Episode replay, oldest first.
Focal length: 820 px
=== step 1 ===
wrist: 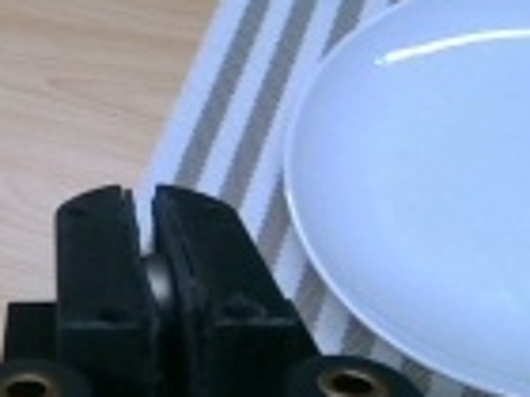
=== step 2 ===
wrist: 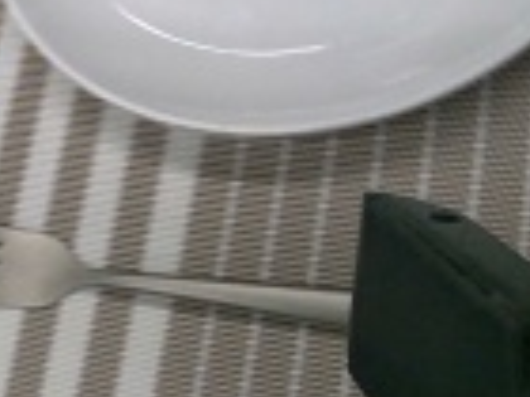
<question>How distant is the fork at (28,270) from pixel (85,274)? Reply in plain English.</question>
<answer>It comes to 18 mm.</answer>
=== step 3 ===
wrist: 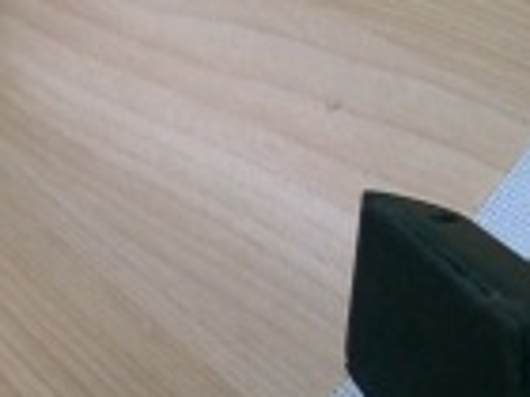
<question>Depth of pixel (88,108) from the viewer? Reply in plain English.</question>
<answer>216 mm from the camera.</answer>
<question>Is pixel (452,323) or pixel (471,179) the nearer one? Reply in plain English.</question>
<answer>Pixel (452,323), it seems.</answer>
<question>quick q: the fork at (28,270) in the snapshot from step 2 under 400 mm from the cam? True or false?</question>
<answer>True.</answer>
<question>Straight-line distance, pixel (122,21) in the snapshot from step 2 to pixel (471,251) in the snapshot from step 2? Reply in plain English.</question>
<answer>I get 195 mm.</answer>
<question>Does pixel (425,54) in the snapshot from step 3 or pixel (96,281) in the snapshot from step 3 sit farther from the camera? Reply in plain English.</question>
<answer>Farther: pixel (425,54) in the snapshot from step 3</answer>
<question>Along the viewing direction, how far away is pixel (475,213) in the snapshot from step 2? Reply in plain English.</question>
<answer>I'd estimate 238 mm.</answer>
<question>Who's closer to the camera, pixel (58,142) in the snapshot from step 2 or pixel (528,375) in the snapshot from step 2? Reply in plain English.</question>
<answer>Pixel (528,375) in the snapshot from step 2 is nearer the lens.</answer>
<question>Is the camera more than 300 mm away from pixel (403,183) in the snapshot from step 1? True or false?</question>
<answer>True.</answer>
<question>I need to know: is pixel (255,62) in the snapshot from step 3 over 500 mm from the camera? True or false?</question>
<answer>False.</answer>
